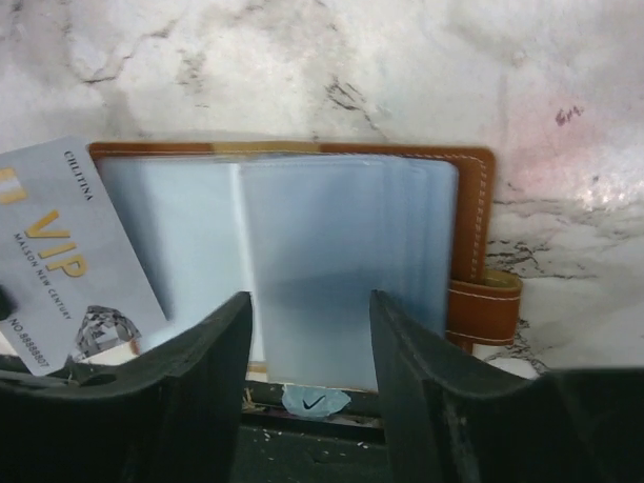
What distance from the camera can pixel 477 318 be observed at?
0.14 m

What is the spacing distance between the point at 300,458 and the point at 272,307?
0.10 meters

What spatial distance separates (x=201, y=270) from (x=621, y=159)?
0.15 meters

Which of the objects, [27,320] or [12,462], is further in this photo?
[27,320]

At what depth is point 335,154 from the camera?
0.14 meters

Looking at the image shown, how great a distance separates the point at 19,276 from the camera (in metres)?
0.15

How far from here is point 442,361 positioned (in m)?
0.08

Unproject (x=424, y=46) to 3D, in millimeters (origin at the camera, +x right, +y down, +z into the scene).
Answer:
(32, -60, 127)

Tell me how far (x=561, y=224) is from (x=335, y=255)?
74 mm

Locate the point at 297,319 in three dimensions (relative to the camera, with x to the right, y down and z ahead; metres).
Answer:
(-0.010, 0.030, 0.162)

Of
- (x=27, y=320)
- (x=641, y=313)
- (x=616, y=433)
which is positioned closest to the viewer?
(x=616, y=433)

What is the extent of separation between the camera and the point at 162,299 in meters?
0.18

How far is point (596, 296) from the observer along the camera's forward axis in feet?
0.44

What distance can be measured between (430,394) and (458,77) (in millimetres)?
101

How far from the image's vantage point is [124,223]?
16.9 centimetres

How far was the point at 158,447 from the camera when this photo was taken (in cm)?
6.3

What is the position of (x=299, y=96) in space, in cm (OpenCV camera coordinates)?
(-0.8, -5.1, 14.6)

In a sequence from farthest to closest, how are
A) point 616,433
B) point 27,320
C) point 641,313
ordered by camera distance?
point 27,320 > point 641,313 > point 616,433

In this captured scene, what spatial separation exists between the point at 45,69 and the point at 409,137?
163 mm

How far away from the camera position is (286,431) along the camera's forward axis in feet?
0.69

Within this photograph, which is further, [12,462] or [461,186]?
[461,186]

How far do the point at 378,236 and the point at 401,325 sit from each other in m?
0.04

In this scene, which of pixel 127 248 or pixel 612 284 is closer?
pixel 612 284
